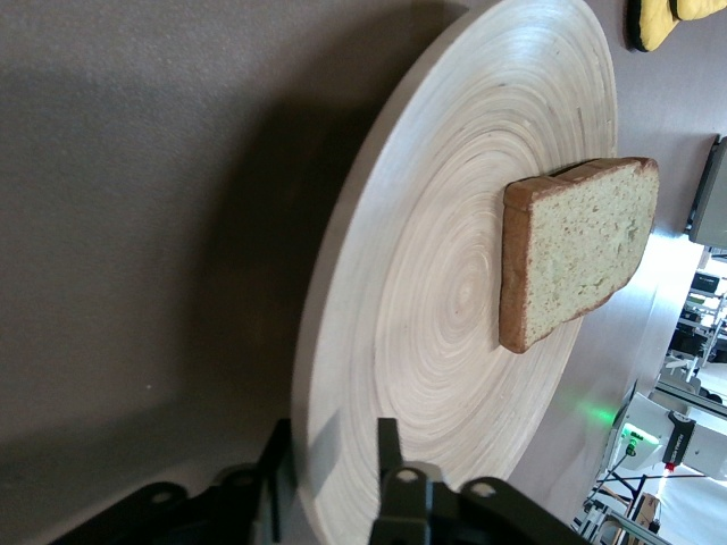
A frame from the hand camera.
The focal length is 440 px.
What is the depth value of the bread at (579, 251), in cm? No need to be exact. 28
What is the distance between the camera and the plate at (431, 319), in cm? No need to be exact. 23
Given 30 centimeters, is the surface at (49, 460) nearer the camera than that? Yes
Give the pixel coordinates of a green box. Not in the image
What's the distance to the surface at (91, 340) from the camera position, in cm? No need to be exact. 12
